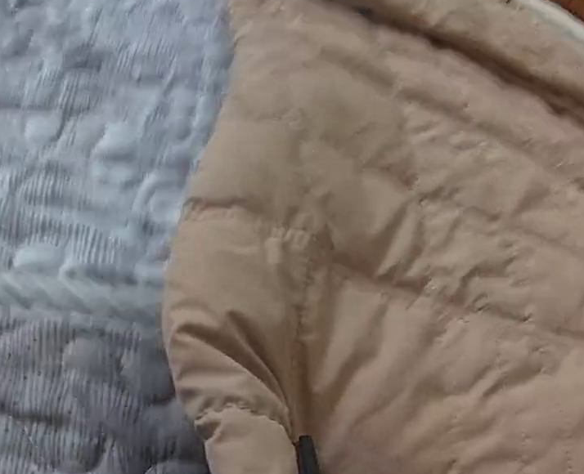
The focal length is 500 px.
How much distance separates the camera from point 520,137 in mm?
269

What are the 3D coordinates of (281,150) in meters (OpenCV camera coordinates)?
(-0.003, -0.030, 0.173)

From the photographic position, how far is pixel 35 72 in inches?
7.88

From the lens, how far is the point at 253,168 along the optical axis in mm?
160

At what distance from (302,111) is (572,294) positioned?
0.463ft

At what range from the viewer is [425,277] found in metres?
0.174

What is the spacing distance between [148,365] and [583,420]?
159 mm

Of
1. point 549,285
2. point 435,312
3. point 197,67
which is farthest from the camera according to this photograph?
point 197,67

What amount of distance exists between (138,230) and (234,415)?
89mm

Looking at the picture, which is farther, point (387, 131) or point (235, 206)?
point (387, 131)

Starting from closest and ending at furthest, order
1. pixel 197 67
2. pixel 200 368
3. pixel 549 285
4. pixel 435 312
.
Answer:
pixel 200 368 → pixel 435 312 → pixel 549 285 → pixel 197 67

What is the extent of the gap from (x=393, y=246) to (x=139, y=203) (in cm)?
9.1

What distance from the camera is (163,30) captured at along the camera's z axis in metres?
0.250

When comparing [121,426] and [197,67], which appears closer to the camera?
[121,426]

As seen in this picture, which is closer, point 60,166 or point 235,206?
point 235,206

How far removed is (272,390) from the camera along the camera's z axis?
0.112 metres

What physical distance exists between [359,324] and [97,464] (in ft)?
0.284

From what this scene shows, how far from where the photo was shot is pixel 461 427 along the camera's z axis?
0.466ft

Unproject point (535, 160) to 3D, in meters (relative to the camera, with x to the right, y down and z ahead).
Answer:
(0.136, -0.047, 0.259)

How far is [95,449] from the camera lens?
0.380 feet

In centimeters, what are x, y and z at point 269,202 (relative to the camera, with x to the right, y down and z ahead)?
(-0.7, -1.1, 15.4)

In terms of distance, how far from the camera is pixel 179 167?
18.8 cm

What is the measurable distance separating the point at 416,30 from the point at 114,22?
19.4cm
